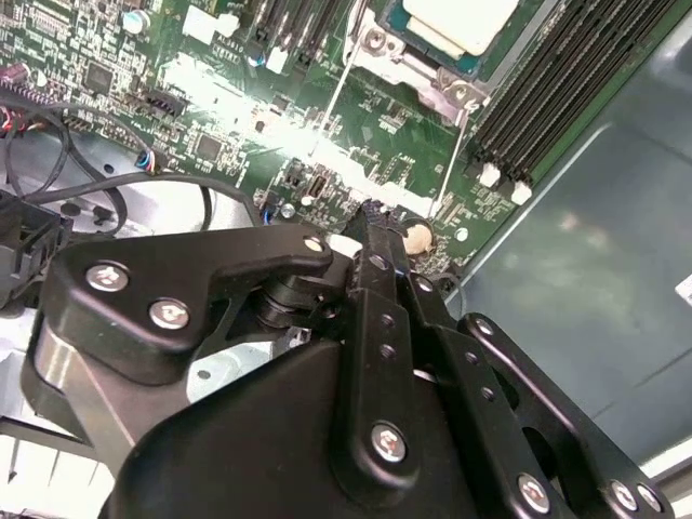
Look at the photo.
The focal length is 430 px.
Guess how far the spot at pixel (172, 359) is from the lens. (Unit: centimeters)
6.6 cm
closer one? the spot at pixel (490, 68) / the spot at pixel (349, 421)
The spot at pixel (349, 421)
Need the farther of the spot at pixel (200, 338) and the spot at pixel (26, 97) from the camera.
The spot at pixel (26, 97)
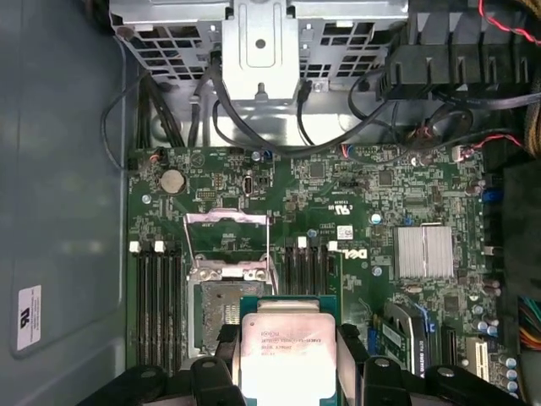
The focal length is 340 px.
Guess how far the spot at pixel (482, 320) is from the lens. (Unit: centimeters)
27.3 cm
Need the farther of the spot at pixel (113, 19) and the spot at pixel (200, 68) from the camera.
The spot at pixel (200, 68)
